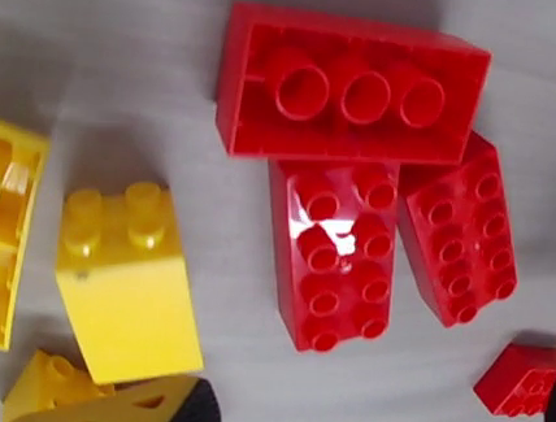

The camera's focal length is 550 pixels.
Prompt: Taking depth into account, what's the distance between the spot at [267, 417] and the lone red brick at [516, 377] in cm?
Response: 11.6 cm.

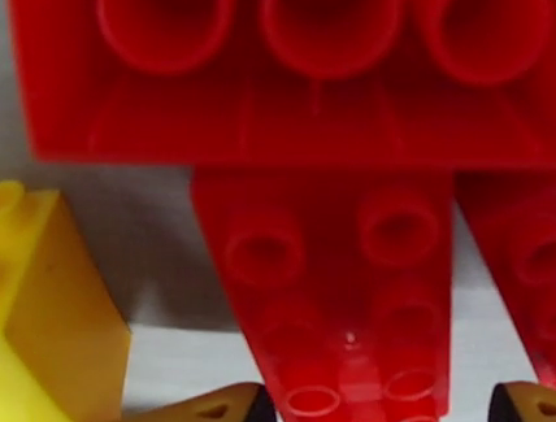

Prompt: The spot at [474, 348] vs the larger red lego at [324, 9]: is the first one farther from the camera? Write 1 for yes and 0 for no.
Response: 1

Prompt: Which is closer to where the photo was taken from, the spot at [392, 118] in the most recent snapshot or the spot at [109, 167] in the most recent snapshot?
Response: The spot at [392, 118] in the most recent snapshot.

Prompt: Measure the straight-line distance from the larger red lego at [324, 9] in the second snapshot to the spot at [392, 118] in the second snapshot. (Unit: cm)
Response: 1.4 cm.

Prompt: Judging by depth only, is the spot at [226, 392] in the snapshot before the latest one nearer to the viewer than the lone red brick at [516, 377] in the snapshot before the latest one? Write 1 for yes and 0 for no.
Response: 1

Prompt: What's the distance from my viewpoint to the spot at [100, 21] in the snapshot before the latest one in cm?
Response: 11.9 cm.

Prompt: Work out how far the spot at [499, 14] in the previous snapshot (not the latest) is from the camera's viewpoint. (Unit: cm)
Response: 14.7 cm.

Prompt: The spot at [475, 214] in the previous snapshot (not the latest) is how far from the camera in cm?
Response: 16.0 cm.

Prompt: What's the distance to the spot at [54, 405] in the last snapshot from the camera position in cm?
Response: 7.1 cm.

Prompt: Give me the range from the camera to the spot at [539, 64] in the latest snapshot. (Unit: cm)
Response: 5.6 cm.

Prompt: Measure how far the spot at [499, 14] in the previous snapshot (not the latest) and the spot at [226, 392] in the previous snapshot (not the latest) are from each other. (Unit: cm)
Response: 16.0 cm.

